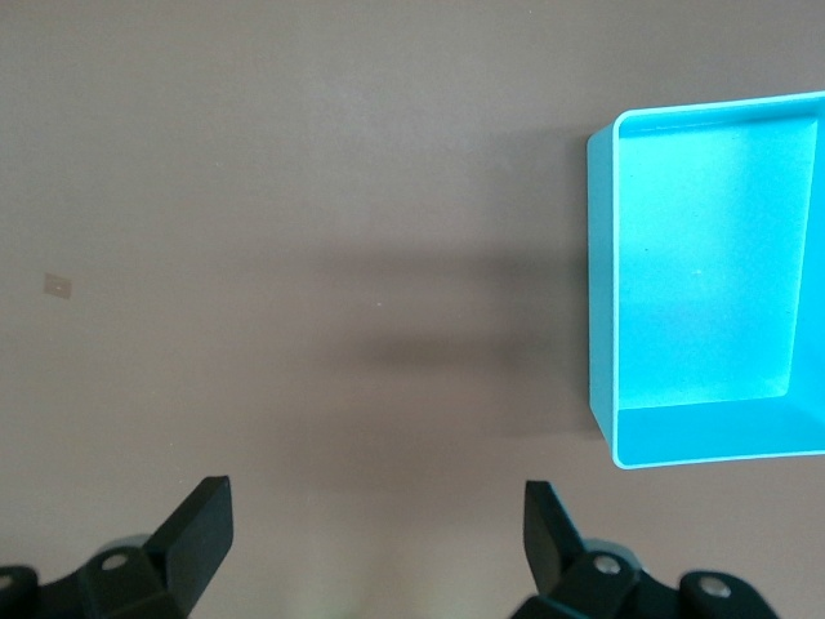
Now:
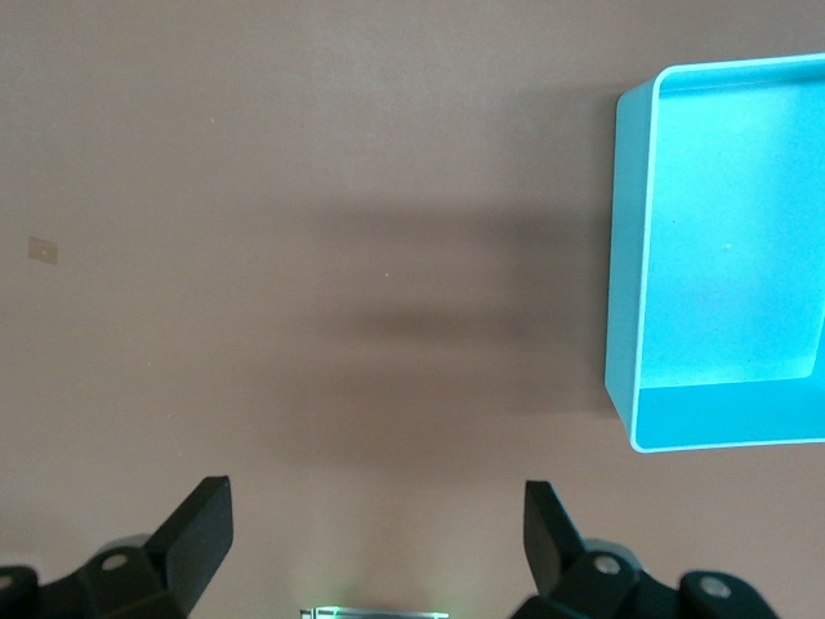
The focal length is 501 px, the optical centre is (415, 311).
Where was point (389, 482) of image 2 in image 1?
[385, 507]
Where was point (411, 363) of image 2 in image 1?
[404, 388]
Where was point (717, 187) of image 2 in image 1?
[684, 218]
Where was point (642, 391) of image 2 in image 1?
[622, 411]
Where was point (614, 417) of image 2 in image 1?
[599, 437]
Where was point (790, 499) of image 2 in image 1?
[777, 518]
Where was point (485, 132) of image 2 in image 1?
[467, 171]
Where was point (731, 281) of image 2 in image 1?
[703, 305]
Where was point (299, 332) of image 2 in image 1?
[297, 359]
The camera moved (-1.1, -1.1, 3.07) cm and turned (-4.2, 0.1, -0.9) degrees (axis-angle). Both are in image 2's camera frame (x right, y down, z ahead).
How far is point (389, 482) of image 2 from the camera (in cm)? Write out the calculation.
Same point in image 1: (385, 507)
Lens distortion: small
Corrected for the turn = (385, 507) rotated by (4.2, -0.1, 0.9) degrees = (382, 465)
Parallax in y = 465 - 482 = -17 px
Pixels from centre = 465 - 311 = 154 px
Depth = (focal length * move down - pixels from centre * move ahead) / parallax = (501 * (-1.1) - 154 * 3.07) / (-17) = (-551.1 - 472.78) / (-17) = -1023.88 / (-17) = 60.2 cm
